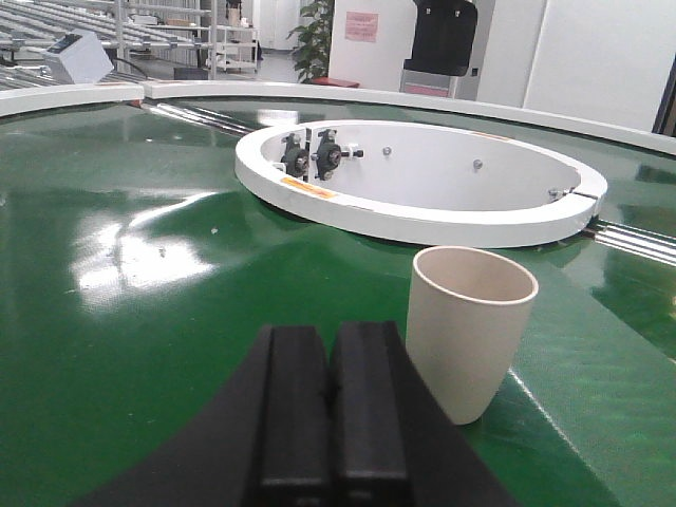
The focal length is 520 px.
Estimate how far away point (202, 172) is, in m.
0.798
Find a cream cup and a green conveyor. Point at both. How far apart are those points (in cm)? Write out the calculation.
Cream cup: pixel (470, 333), depth ~ 30.9 cm
Green conveyor: pixel (160, 265), depth ~ 50.9 cm
Gap across the image ~ 24.9 cm
Depth gap = 50.9 - 30.9 = 20.0 cm
Distance = sqrt(gap across the image**2 + depth gap**2) = sqrt(24.9**2 + 20.0**2) = 31.9 cm
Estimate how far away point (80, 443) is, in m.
0.300
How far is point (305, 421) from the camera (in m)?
0.089
